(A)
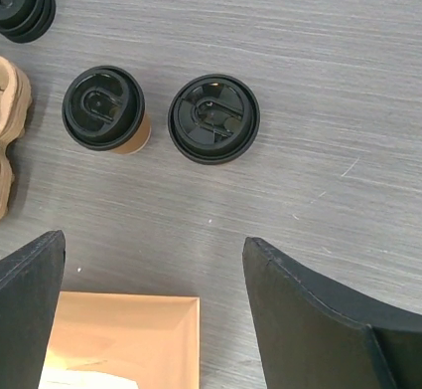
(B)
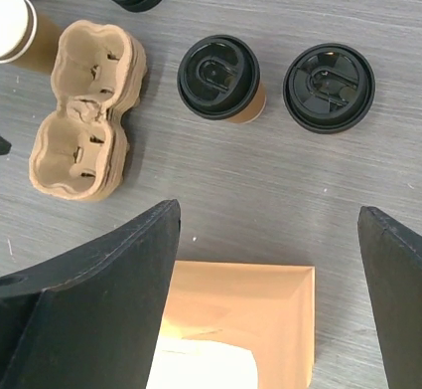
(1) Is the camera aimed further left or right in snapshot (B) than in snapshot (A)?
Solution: left
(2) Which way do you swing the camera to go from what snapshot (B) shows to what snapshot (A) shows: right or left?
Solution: right
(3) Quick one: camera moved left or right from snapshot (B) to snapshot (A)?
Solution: right
